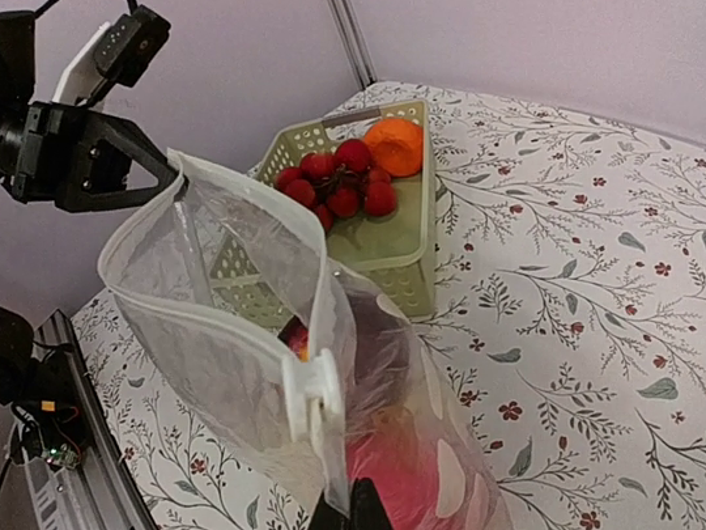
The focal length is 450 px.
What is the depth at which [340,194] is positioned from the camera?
0.500 m

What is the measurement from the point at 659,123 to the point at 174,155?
0.583m

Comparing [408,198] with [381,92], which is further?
[381,92]

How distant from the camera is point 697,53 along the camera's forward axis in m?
0.381

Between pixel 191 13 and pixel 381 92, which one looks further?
pixel 381 92

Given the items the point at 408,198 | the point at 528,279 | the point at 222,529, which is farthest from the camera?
the point at 408,198

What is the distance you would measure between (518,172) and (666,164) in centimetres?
18.8

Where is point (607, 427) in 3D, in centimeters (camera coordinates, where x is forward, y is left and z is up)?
(27.4, -18.5, -11.7)

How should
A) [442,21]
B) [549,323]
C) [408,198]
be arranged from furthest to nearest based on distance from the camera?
[442,21] > [408,198] > [549,323]

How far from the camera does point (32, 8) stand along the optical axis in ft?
1.428

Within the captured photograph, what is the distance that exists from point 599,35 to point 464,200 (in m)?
0.302

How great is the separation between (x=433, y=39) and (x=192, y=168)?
59.5 cm

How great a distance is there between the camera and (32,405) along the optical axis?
1.281ft

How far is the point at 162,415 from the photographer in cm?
40.9

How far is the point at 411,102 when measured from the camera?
0.531m

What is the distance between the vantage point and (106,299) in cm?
59.5

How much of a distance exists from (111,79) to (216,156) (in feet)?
1.612

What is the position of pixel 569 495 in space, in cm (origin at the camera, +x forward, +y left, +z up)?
(25.1, -14.8, -15.6)

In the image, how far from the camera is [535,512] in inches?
9.92

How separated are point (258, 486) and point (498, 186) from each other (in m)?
0.404

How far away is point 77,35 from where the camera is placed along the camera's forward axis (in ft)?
1.622

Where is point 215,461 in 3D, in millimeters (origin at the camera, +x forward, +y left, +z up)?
(355, 121, -174)
